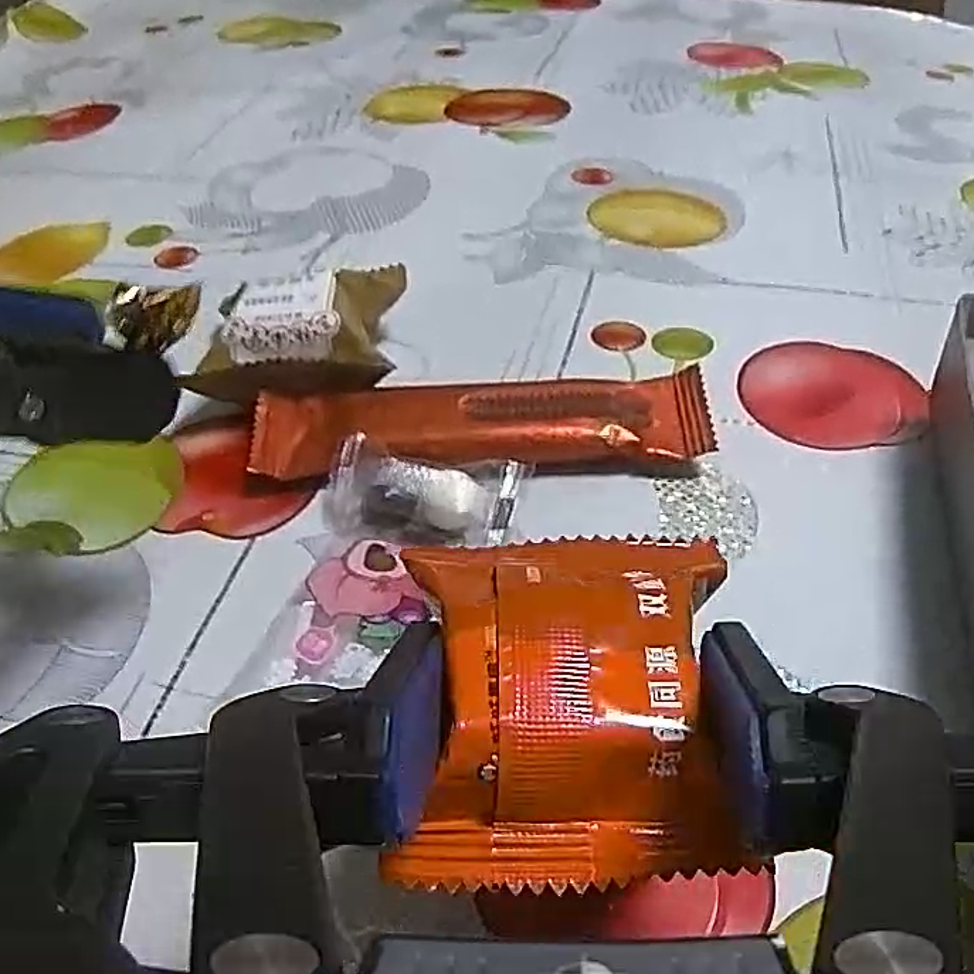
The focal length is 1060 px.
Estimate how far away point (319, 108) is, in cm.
50.9
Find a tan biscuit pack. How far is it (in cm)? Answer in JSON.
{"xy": [298, 323], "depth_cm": 28.5}
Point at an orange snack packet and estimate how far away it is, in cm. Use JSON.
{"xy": [580, 698], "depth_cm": 13.1}
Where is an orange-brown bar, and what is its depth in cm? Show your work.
Position in the image: (481, 423)
Edge pixels: (250, 441), (708, 417)
Span in the image = √((708 − 250)² + (441 − 417)²) = 459 px
Physical span ≈ 12.2 cm
Distance from the camera = focal length × physical span / span in the image = 1060 × 12.2 / 459 = 28.2 cm
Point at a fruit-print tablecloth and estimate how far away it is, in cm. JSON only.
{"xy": [417, 104], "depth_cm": 51.2}
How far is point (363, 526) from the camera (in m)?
0.26
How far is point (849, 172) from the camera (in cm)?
44.9
